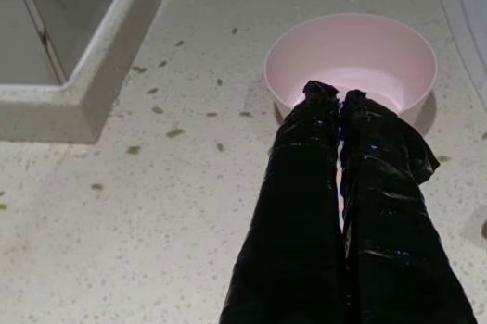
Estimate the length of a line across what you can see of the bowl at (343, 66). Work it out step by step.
Physical span ≈ 12.0 cm
Edges: (264, 61), (436, 73)
Apparent span = √((436 - 264)² + (73 - 61)²) = 172 px
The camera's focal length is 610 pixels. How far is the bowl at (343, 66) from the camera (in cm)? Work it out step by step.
Distance = focal length · physical span / apparent span = 610 · 12.0 / 172 = 42.6 cm
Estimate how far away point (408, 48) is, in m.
0.440
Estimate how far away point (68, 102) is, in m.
0.416
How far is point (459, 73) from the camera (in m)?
0.468
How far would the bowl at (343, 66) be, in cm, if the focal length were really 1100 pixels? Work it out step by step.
Distance = focal length · physical span / apparent span = 1100 · 12.0 / 172 = 76.7 cm
